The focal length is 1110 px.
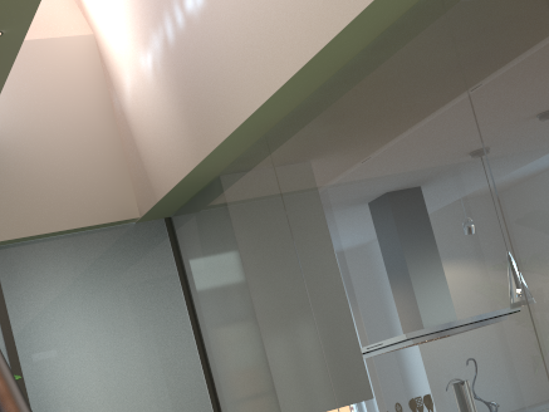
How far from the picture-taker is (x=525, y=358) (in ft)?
8.81

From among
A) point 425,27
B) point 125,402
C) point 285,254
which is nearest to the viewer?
point 425,27

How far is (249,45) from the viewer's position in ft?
11.5

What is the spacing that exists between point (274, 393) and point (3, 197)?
138 centimetres

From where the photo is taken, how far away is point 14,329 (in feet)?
15.0

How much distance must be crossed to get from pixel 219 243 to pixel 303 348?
0.73 m

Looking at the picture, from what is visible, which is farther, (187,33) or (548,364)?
(187,33)

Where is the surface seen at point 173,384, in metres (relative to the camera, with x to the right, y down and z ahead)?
(-0.42, 0.76, 4.74)

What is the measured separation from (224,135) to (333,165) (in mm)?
513

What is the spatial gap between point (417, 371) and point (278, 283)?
91 cm

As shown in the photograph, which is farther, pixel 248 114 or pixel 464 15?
pixel 248 114

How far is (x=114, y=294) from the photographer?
15.6 feet

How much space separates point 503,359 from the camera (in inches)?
109

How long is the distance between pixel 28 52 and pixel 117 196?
70 cm

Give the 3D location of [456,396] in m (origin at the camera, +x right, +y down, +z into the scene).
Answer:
(0.50, 0.52, 3.00)

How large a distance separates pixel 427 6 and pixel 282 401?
5.95ft

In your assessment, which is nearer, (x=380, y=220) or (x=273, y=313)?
(x=380, y=220)

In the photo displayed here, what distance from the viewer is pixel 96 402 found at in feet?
15.1

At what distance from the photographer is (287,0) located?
3218 millimetres

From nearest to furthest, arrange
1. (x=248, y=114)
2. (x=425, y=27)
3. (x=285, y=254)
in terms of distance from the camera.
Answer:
(x=425, y=27), (x=248, y=114), (x=285, y=254)

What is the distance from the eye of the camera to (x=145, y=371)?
185 inches

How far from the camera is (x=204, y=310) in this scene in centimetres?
471

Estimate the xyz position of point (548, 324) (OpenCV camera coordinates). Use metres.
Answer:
(0.65, 0.28, 2.58)
